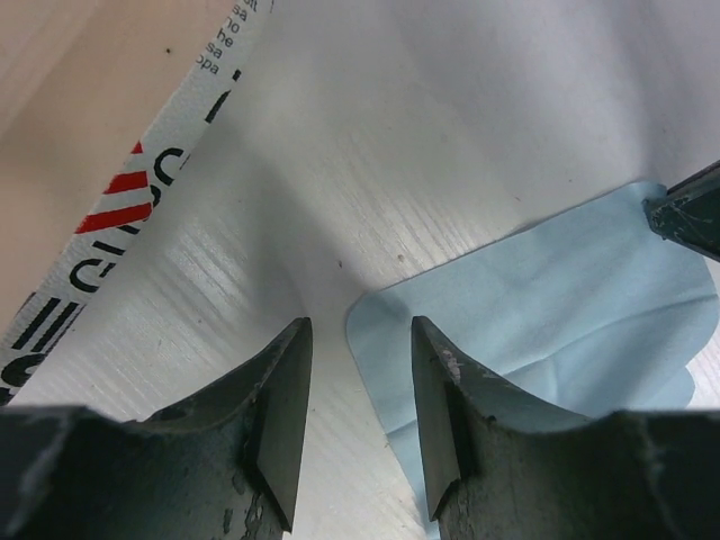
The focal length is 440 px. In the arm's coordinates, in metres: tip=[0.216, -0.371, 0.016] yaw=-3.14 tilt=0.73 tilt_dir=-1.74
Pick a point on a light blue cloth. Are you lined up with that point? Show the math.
Light blue cloth: pixel (591, 309)
Going straight down, the gripper lands at: (357, 322)
Offset right in the picture ≈ 0.090 m
Offset up in the picture ≈ 0.000 m
Picture right, in the arm's axes = (cos(yaw), sin(yaw)) = (cos(-3.14), sin(-3.14)) = (-1.000, -0.002)
Picture up, in the arm's axes = (-sin(yaw), cos(yaw)) = (0.002, -1.000)
Move = offset right * picture right + offset up * picture up = 0.090 * (-1.000, -0.002) + 0.000 * (0.002, -1.000) = (-0.090, 0.000) m
Target = tip + move = (0.216, -0.371) + (-0.090, 0.000) = (0.126, -0.371) m
Length of the move = sqrt((-0.090)^2 + 0.000^2) = 0.090 m
Lined up (within 0.02 m)? 0.090 >= 0.02, so no
